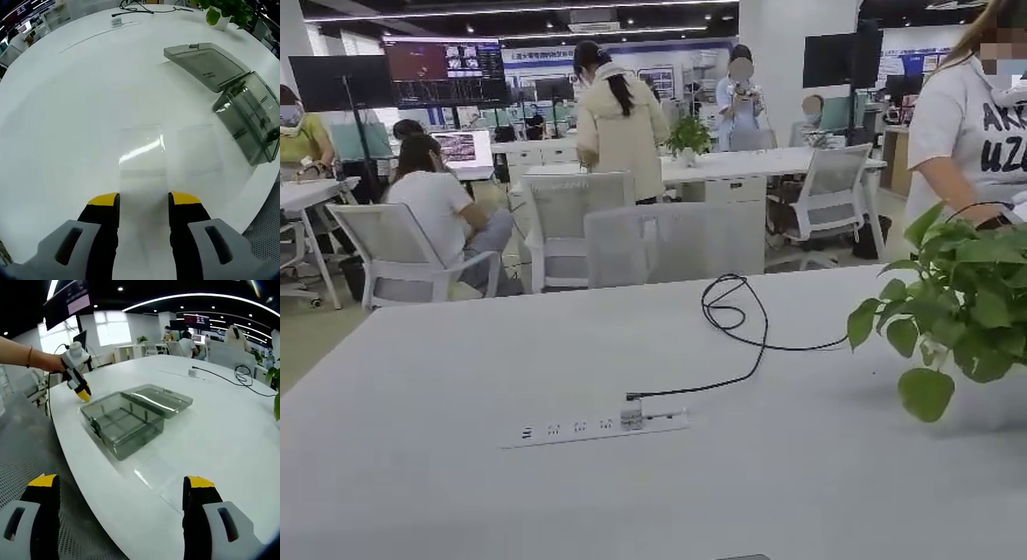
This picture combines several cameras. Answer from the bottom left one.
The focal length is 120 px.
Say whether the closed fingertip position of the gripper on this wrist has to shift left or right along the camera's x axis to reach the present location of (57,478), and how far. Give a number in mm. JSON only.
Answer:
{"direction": "left", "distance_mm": 63}

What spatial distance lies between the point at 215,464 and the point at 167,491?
102mm

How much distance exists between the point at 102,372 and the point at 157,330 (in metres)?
6.526

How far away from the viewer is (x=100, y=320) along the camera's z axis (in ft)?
12.166

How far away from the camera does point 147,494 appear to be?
0.153 m

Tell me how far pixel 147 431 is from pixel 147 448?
1.45 inches

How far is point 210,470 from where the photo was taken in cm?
17.1

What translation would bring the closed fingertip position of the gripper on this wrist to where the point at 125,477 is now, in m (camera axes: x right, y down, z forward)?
(-0.006, 0.025, 0.054)

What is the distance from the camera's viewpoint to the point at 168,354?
10.782ft

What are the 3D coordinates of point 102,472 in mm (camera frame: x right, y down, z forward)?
(-60, 88, 184)

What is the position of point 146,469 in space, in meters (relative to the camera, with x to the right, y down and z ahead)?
(0.012, 0.080, 0.187)

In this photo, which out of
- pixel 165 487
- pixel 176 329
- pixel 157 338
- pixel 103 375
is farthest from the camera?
pixel 157 338

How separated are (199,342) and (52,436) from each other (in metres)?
3.038

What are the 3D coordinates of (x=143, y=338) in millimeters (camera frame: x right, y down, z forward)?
(249, -3013, 3836)

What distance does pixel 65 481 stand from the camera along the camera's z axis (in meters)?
0.168

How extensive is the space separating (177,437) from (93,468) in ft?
0.555

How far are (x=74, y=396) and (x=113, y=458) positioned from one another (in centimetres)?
38.3

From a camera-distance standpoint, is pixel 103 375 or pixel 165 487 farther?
pixel 103 375

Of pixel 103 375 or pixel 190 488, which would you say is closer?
pixel 190 488

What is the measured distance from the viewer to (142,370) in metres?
0.684

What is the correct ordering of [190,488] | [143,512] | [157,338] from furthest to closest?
[157,338] → [143,512] → [190,488]

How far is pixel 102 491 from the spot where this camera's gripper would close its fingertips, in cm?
6.6

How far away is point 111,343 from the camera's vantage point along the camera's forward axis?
4.472 m

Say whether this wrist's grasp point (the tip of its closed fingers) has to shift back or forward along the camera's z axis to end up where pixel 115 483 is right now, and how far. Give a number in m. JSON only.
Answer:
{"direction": "forward", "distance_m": 0.045}

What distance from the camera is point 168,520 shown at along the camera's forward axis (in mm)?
118

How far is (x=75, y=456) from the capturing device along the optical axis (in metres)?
0.213

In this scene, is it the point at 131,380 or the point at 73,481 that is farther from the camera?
the point at 131,380
